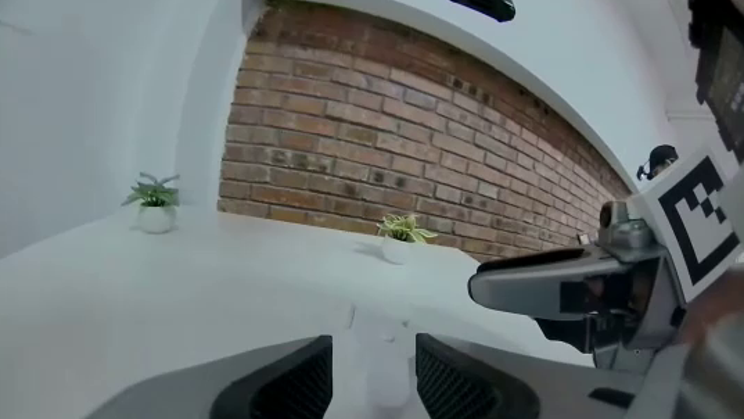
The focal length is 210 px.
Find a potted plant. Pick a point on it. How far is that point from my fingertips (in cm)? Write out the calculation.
Where the fingertips would meet: at (387, 331), depth ~ 11.0 cm
Potted plant: at (402, 232), depth ~ 33.6 cm
Ahead = object depth - fingertip depth = 33.6 - 11.0 = 22.6 cm
Right of the fingertips ~ 3.9 cm
Down from the fingertips ~ -5.8 cm
Total distance = sqrt(ahead**2 + right**2 + down**2) = sqrt(22.6**2 + 3.9**2 + (-5.8)**2) = 23.7 cm
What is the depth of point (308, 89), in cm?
54.8
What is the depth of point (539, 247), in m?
0.93
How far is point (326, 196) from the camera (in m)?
0.65
